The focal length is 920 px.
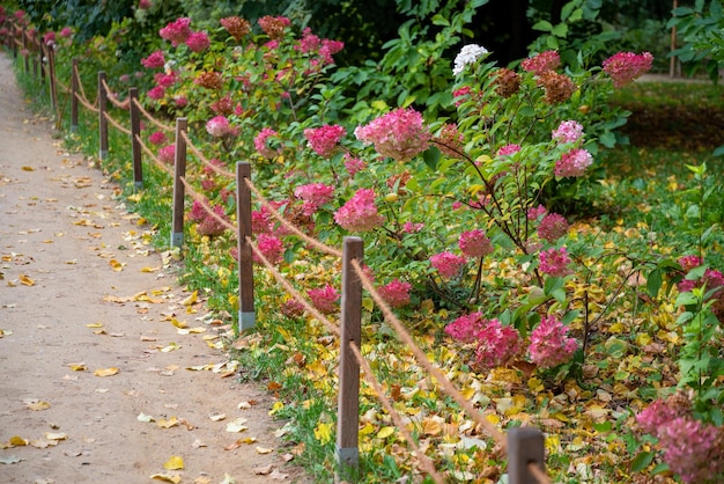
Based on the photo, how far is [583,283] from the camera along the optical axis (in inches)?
254

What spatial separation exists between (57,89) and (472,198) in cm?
1236

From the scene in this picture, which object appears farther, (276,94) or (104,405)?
(276,94)

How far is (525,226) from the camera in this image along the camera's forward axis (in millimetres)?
5352

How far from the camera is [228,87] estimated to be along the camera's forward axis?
949 cm

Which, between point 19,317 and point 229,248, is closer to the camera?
point 19,317

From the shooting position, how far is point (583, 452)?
441 centimetres

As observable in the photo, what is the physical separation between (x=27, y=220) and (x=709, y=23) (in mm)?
6472

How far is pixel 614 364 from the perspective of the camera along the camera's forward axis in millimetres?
5348

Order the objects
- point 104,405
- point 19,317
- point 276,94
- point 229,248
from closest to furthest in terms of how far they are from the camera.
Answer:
point 104,405 < point 19,317 < point 229,248 < point 276,94

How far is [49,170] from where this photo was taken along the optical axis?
447 inches

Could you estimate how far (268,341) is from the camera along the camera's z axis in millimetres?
5762

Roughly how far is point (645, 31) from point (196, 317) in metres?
23.1

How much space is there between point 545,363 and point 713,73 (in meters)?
4.36

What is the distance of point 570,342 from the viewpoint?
466cm

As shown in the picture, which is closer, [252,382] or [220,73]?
[252,382]

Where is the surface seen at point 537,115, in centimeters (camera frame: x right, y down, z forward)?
(111, -80, 585)

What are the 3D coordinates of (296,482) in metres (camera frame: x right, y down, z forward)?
(-0.30, 1.09, 4.19)

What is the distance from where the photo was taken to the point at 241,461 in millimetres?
4441

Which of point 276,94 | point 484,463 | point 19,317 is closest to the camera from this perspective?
point 484,463

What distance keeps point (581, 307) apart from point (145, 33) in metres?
10.7

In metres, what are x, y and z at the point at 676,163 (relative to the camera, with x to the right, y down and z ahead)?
(4.08, -1.01, 12.00)

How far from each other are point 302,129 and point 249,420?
120 inches
